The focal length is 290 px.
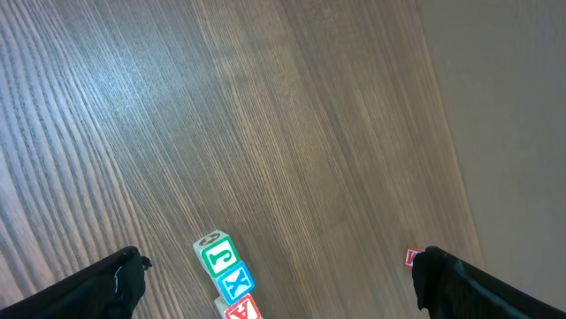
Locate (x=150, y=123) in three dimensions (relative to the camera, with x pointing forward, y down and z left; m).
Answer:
(0.263, -0.034, 0.122)

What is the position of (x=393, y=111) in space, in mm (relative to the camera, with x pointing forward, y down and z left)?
(433, -74, -166)

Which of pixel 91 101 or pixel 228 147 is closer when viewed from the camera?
pixel 91 101

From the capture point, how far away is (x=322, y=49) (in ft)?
1.213

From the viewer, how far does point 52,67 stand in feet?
0.751

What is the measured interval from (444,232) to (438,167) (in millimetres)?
110

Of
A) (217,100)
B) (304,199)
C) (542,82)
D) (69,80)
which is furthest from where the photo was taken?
(542,82)

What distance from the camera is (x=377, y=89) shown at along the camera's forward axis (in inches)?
16.45

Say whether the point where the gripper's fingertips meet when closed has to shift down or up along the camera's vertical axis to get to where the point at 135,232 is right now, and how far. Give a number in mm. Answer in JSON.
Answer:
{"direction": "down", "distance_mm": 30}

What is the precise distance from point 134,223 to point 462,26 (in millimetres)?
515

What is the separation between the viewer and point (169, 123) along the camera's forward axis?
0.892 ft

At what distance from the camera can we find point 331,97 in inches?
14.70

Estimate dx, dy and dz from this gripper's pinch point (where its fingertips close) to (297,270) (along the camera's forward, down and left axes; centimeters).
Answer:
(23.9, 9.5, -1.7)

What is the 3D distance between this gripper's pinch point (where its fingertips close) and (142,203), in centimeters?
20.5

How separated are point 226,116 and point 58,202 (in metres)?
0.162

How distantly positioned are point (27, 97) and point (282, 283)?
29.2cm

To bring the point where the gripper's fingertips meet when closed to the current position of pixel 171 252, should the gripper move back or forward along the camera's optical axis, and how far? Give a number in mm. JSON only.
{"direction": "forward", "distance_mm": 171}

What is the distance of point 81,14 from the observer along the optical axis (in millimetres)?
241

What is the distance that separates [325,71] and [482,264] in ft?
1.568

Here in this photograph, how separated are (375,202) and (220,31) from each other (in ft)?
0.966

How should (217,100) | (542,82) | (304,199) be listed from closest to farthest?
(217,100) → (304,199) → (542,82)

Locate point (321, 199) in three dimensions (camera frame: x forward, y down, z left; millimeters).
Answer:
(356, 49, -47)

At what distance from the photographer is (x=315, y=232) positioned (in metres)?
0.349

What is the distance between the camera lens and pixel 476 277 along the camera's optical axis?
0.231 feet

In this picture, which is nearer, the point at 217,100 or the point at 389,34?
the point at 217,100

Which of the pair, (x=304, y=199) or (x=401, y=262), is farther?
(x=401, y=262)

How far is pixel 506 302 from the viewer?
0.199ft
